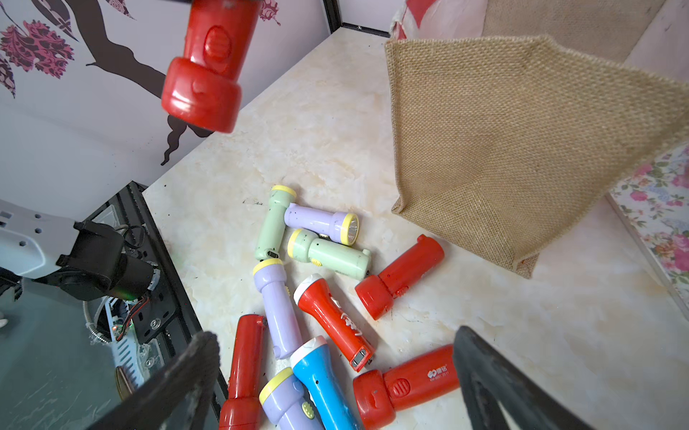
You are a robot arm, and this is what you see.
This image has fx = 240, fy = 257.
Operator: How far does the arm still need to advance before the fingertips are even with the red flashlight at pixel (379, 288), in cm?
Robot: 16.1 cm
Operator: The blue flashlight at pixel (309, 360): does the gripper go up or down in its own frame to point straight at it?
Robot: Down
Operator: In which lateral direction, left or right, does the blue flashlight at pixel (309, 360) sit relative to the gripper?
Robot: Left
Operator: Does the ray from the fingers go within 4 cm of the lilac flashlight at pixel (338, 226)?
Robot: No
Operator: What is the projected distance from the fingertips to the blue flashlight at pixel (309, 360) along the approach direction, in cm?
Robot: 11.0 cm
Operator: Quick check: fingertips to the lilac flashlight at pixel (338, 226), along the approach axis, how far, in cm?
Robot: 24.0 cm
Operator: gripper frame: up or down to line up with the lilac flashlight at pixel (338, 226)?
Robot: Down
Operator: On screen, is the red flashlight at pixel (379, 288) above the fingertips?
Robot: Yes
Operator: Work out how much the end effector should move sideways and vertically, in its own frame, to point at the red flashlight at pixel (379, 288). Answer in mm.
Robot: 52 mm right and 129 mm down
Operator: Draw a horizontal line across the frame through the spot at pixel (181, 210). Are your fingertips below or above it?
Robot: Below
